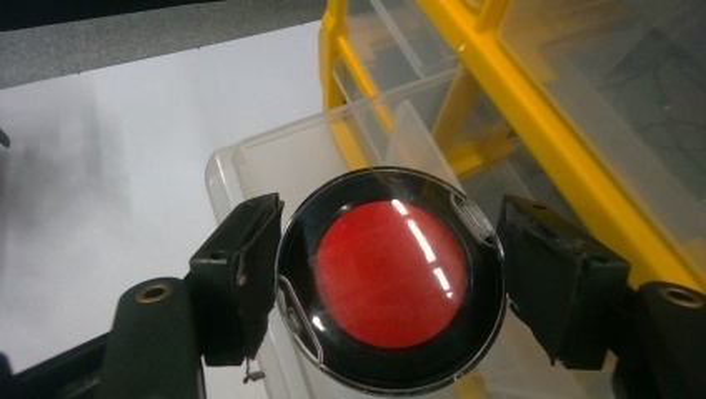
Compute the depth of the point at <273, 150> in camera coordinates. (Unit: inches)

5.1 inches

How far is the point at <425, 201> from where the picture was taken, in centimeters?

8.6 centimeters

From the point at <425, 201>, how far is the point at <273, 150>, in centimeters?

6.6 centimeters

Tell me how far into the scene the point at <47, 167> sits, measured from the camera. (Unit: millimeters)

333 millimeters

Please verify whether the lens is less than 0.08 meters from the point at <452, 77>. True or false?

False

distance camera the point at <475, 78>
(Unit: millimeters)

148 millimeters

